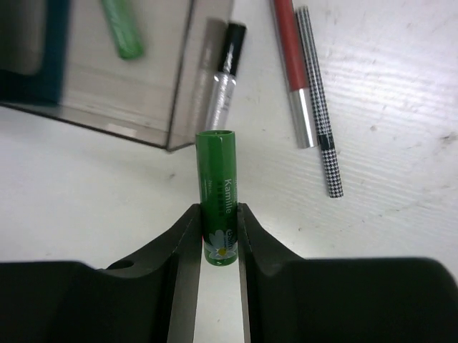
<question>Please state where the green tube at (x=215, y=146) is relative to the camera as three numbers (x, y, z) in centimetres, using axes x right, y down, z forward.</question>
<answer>(-0.6, -1.2, 12.4)</answer>
